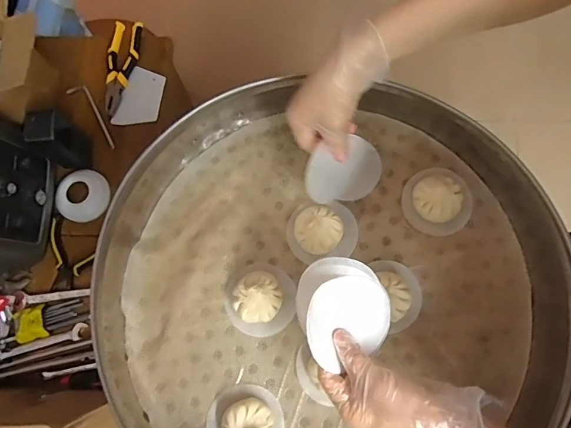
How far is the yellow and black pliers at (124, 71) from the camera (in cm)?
81.8
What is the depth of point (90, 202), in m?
0.75
